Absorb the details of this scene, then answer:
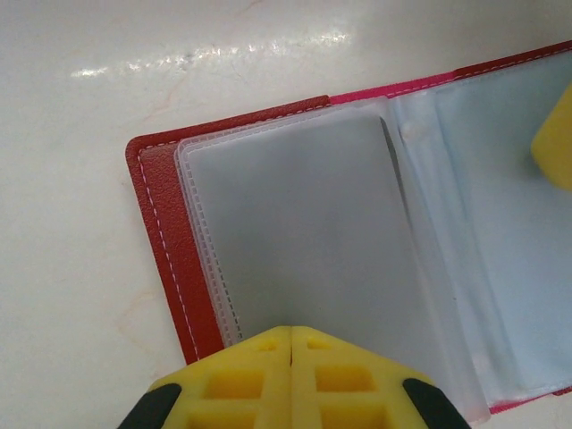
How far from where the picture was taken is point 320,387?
70mm

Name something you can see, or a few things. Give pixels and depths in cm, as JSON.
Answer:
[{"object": "counter", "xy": [89, 89], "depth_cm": 10.2}, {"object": "holder", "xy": [188, 268], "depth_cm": 9.8}]

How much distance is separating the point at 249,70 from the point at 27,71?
2.53 inches

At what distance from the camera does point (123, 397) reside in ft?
0.320

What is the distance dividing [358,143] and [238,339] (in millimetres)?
65

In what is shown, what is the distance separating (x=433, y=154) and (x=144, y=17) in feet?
0.315

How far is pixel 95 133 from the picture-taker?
0.332ft

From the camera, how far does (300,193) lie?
0.327 feet

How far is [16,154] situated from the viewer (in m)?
0.099

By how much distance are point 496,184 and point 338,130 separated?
0.168 feet

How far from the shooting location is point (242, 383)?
7.3 centimetres

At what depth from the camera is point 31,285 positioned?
97 mm

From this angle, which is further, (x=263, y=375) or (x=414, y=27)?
(x=414, y=27)

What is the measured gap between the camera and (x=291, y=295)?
0.099 m

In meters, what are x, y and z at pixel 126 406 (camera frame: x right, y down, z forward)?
(-0.045, 0.054, 0.097)

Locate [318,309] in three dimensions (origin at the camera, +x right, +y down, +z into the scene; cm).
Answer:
(0.9, 2.7, 9.9)

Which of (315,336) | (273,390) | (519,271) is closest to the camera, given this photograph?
(273,390)

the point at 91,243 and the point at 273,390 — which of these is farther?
the point at 91,243
